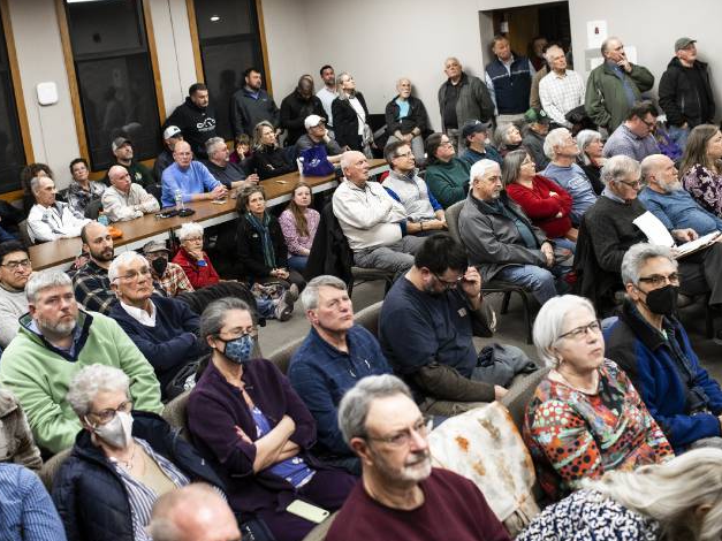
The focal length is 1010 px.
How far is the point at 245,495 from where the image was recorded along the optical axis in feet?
10.8

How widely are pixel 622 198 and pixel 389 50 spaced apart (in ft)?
23.0

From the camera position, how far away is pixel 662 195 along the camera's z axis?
6.07 m

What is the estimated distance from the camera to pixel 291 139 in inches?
455

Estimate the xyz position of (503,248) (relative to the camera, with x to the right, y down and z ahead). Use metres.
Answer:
(0.85, -0.13, 6.00)

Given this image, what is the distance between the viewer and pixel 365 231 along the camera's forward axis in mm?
6642

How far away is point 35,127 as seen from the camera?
970 centimetres

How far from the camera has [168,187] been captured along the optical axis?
858cm

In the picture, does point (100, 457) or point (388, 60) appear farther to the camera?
point (388, 60)

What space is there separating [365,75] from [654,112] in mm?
5260

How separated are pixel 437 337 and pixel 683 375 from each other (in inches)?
38.3

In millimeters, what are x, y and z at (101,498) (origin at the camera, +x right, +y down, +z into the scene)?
(-765, 675, 2957)

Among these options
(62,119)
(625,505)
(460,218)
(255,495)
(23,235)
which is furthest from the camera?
(62,119)

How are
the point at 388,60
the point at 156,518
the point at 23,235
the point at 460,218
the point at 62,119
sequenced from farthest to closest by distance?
the point at 388,60 → the point at 62,119 → the point at 23,235 → the point at 460,218 → the point at 156,518

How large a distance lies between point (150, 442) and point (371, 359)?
0.97 m

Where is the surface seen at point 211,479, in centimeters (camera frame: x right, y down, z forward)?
(-48, 66, 319)

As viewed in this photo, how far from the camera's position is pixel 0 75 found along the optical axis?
31.2ft

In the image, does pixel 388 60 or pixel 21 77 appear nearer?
pixel 21 77

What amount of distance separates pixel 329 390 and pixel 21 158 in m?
6.93

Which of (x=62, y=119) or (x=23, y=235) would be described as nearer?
(x=23, y=235)

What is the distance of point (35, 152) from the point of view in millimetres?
9681

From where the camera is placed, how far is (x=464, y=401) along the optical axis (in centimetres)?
406

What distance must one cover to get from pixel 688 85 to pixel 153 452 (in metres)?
7.95
